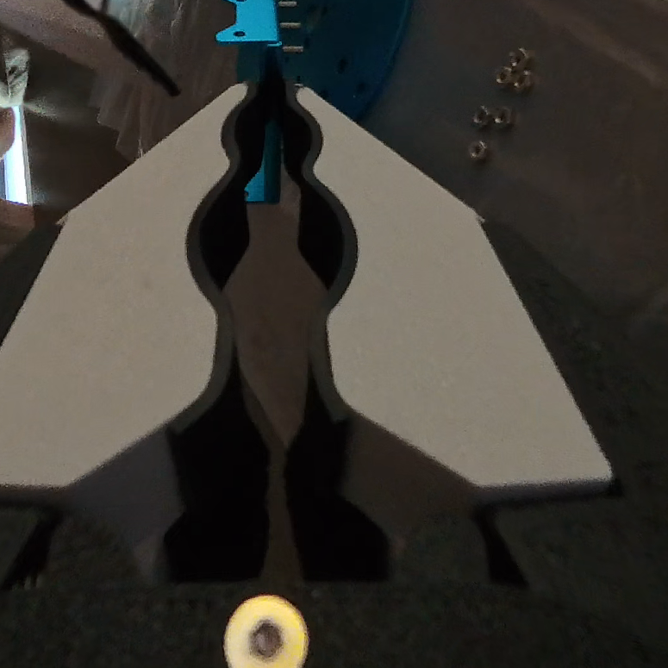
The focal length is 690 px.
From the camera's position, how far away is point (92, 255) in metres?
0.088

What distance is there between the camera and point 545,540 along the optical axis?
6.7cm

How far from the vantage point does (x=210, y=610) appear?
0.058m

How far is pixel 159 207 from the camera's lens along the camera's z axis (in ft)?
0.312

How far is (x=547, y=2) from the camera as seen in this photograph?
0.118 metres

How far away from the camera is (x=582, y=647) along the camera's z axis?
58 mm

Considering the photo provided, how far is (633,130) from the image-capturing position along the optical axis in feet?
0.353
